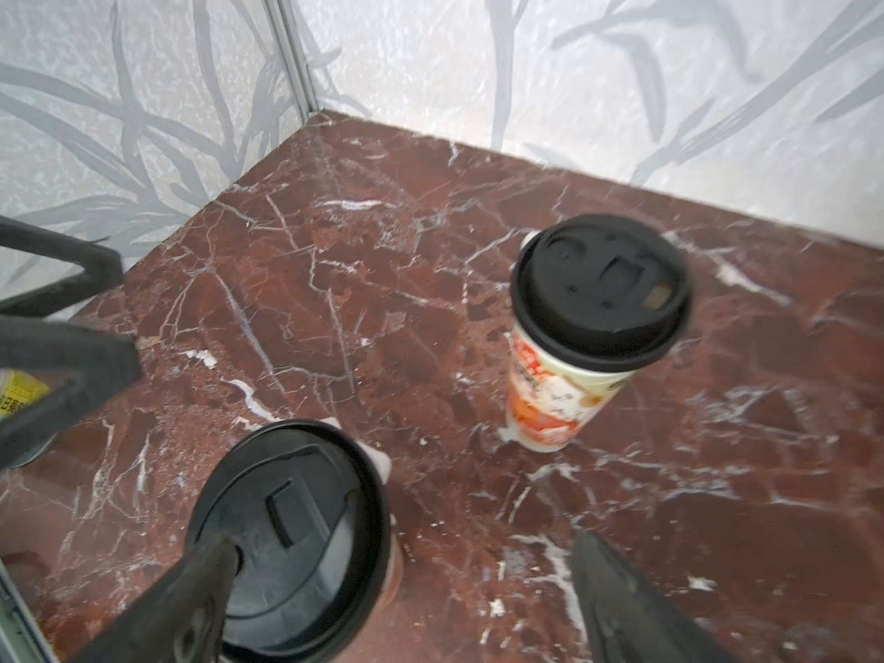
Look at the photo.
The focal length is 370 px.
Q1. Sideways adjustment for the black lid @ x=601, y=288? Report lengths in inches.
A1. right: 4

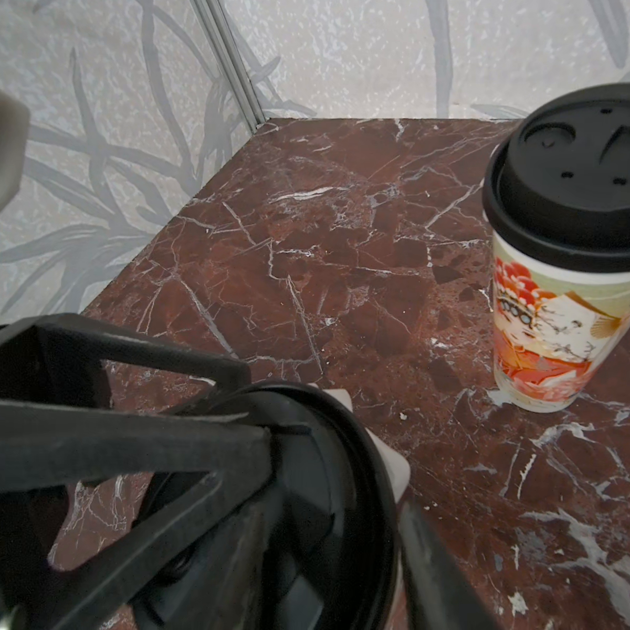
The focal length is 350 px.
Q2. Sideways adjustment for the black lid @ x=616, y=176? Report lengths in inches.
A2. right: 4

